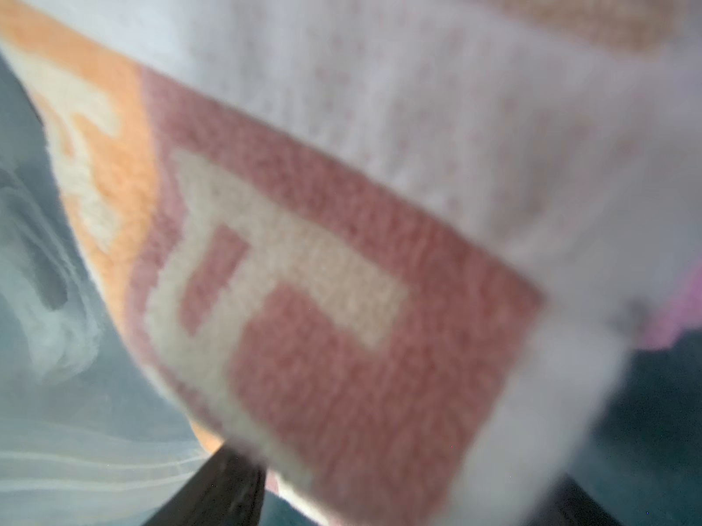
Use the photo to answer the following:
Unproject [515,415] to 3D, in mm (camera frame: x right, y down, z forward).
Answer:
(30, 26, 52)

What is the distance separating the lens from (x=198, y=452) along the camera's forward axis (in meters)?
0.25

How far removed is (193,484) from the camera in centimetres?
7.0

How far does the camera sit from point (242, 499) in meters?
0.07

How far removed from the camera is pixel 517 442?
52 millimetres

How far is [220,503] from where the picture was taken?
0.239 ft

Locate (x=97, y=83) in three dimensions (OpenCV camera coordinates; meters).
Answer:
(-0.048, -0.031, 0.058)

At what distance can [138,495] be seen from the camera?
251mm

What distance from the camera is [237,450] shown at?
0.07 meters

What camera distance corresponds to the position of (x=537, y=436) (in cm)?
5.3

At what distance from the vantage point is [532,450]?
53 mm
